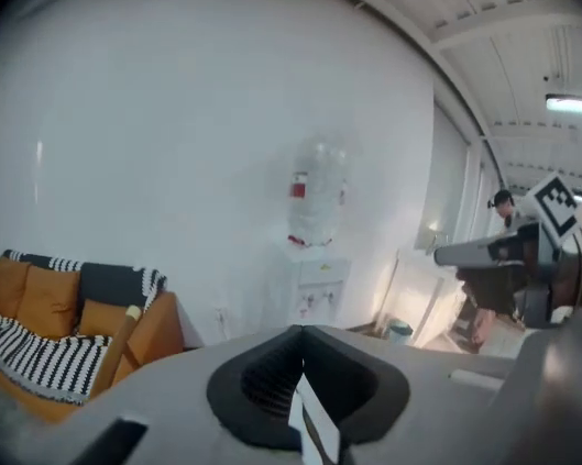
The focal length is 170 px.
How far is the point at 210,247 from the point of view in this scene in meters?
0.792

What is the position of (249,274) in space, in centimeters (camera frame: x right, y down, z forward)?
(-23.0, 22.6, 87.8)

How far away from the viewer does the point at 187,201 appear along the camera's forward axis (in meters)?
0.718

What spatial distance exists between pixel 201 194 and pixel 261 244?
0.384 metres

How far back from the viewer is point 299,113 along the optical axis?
2.557 feet

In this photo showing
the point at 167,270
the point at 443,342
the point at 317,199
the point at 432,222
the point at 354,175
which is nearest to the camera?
the point at 317,199

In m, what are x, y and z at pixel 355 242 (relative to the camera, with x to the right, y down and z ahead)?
(0.432, 0.063, 1.055)

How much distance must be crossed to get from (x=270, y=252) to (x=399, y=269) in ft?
3.619

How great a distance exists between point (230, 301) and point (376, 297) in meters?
1.175

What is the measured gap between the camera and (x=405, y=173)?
43.07 inches

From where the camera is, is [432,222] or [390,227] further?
[432,222]

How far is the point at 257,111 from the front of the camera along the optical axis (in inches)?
28.45

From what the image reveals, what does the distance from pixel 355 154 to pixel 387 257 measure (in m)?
0.835

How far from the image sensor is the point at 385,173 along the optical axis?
1.025m

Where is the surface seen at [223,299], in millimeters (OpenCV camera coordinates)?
(-381, 372, 858)

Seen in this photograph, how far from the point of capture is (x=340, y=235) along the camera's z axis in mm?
1004

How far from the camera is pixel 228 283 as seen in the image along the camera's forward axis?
0.851m

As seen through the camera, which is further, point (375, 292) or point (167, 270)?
point (375, 292)

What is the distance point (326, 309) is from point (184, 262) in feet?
2.455

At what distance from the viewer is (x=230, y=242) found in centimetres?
81.7

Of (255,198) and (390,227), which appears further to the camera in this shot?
(390,227)

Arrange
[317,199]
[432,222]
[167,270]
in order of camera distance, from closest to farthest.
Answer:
[317,199]
[167,270]
[432,222]

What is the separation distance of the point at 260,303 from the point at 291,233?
49.3 cm
